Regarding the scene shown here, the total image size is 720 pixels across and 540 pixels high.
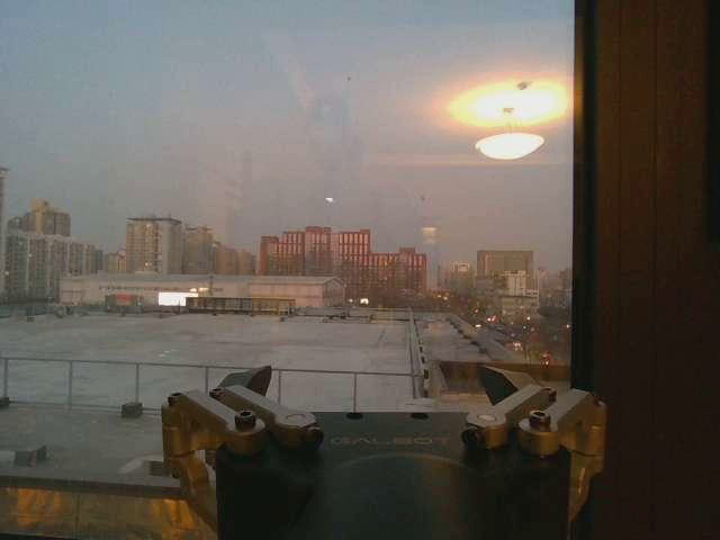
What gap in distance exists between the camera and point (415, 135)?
587mm

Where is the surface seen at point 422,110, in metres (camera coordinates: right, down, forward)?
(0.088, -0.215, 0.585)

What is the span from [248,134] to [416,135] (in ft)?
0.783

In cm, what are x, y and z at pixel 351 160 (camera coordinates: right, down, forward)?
(-0.6, -15.3, 60.3)

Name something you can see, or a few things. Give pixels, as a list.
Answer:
- city skyline (316, 253)

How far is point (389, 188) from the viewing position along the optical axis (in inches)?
23.81

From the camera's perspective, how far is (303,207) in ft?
2.039

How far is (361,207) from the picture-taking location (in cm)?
61.0

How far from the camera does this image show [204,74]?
628 mm

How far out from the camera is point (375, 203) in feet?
1.994

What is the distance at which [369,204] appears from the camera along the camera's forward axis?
609 millimetres

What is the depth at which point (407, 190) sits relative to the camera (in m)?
0.603
